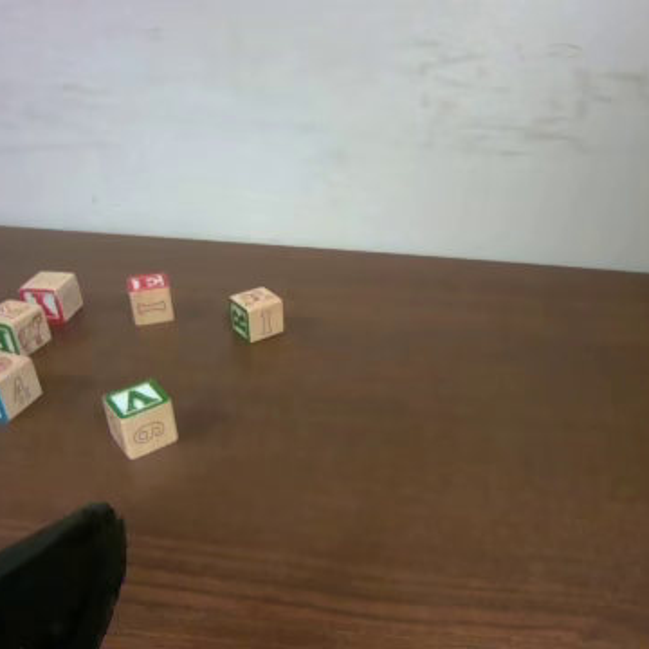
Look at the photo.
What gripper opening do I need for the Q-topped wooden cube at pixel (255, 305)?
A: 1.6 inches B: 6.6 inches C: 4.1 inches D: 2.6 inches
Answer: A
the depth at the Q-topped wooden cube at pixel (255, 305)?
A: 17.7 inches B: 7.1 inches C: 27.9 inches D: 11.2 inches
Answer: A
